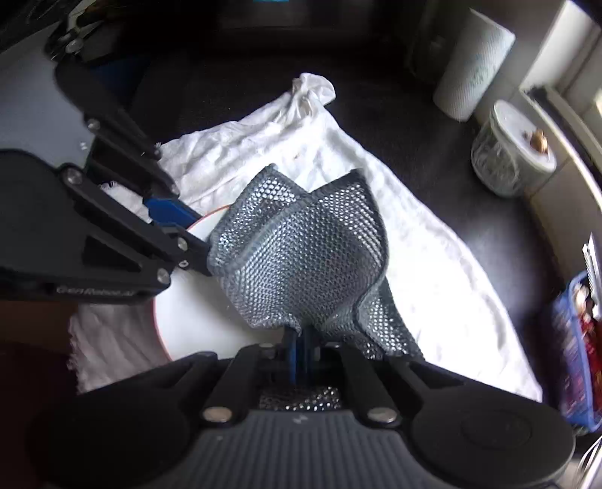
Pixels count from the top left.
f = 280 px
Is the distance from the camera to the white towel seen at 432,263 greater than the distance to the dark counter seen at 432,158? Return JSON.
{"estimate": false}
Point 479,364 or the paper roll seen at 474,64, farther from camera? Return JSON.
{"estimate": "paper roll seen at 474,64"}
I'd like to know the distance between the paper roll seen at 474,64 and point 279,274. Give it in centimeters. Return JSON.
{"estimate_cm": 38.1}
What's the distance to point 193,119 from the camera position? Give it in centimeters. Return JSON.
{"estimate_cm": 26.8}
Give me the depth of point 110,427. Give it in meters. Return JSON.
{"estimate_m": 0.042}
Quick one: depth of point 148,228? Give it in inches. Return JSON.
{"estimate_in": 4.0}
